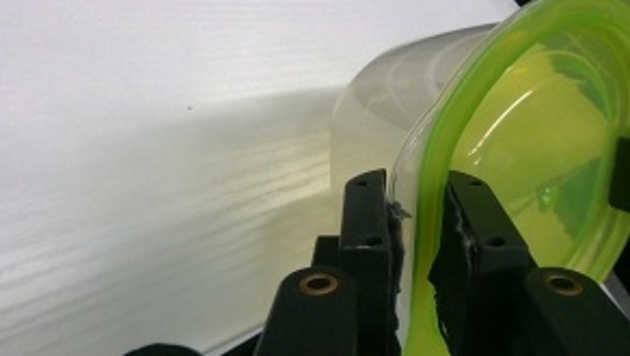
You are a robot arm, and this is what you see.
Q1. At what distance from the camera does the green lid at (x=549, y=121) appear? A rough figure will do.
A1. 14 cm

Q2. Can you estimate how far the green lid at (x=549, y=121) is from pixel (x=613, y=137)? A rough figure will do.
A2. 2 cm

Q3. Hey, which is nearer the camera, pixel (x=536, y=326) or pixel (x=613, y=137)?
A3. pixel (x=536, y=326)

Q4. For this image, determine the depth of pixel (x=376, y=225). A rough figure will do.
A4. 8 cm

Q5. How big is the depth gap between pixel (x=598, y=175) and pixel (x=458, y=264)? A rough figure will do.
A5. 7 cm

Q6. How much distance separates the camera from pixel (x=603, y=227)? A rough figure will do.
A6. 15 cm

